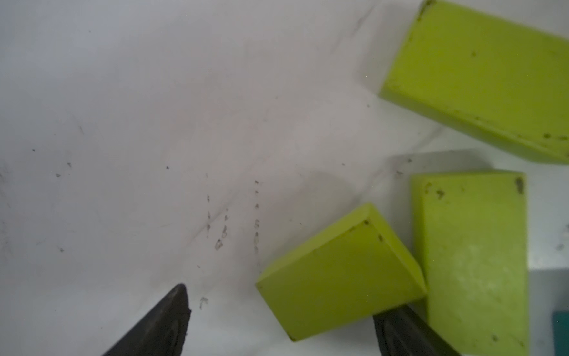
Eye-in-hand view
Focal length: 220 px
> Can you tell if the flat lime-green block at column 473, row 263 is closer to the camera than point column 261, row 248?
Yes
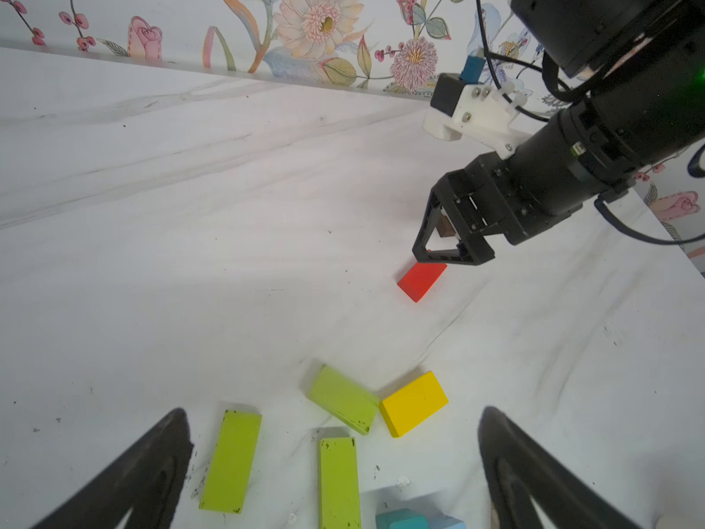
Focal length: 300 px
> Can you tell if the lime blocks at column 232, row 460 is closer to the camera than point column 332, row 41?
Yes
